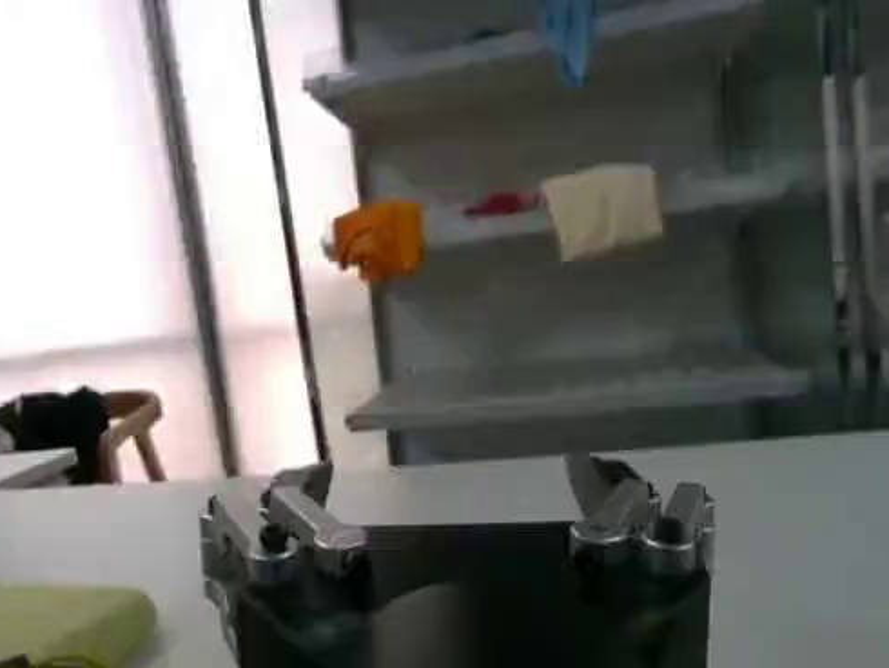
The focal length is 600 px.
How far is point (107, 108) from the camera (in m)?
2.00
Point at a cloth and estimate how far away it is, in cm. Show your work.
Pixel: (601, 200)
Opposite edges: (554, 222), (657, 194)
Size in the image = √((657 − 554)² + (222 − 194)²) = 107 px
Physical size ≈ 19.2 cm
Distance from the camera = focal length × physical size ÷ size in the image = 600 × 19.2 ÷ 107 = 107.7 cm
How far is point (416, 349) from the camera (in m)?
1.61
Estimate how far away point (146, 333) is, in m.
2.10
